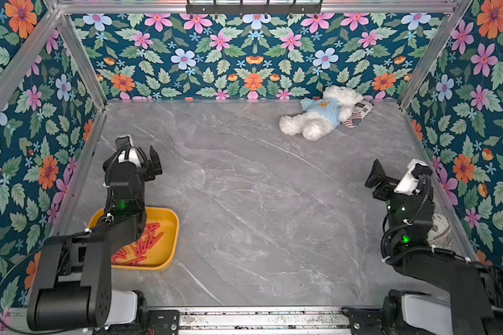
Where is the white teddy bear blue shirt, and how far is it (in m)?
(317, 117), 1.084 m
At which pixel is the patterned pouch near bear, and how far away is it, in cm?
(361, 108), 115.9 cm
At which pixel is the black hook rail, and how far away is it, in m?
(194, 8), 0.934 m
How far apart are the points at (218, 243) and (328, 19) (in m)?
0.76
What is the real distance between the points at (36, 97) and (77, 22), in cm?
28.1
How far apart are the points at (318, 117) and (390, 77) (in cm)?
34.6
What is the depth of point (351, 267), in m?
0.84
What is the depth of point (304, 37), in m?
1.06
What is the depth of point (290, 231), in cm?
90.8
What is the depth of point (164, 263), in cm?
78.8
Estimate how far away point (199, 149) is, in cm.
108.9
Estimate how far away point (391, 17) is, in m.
1.00
